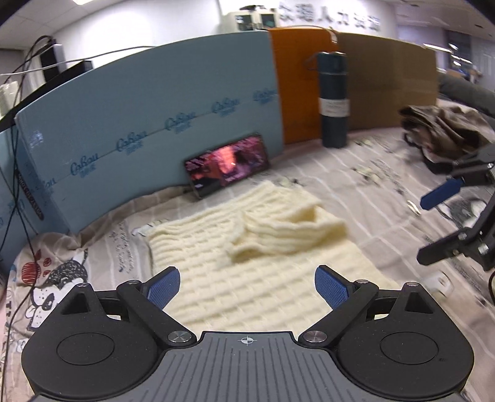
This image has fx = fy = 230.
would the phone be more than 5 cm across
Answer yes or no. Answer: Yes.
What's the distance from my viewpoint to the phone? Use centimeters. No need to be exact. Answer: 42
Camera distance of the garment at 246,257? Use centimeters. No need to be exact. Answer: 26
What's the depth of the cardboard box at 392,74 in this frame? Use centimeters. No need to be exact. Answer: 48
